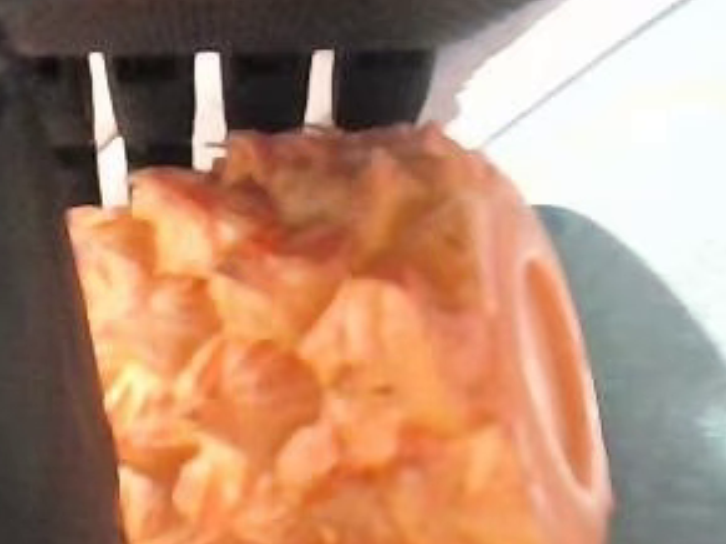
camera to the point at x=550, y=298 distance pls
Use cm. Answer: 11.5 cm.
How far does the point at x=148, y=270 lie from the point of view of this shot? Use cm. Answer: 9.9 cm.
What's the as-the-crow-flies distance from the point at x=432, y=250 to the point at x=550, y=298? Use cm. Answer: 2.3 cm.
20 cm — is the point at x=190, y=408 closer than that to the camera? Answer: Yes.
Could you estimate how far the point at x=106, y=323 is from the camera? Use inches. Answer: 3.7 in.
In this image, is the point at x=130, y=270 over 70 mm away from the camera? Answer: Yes.
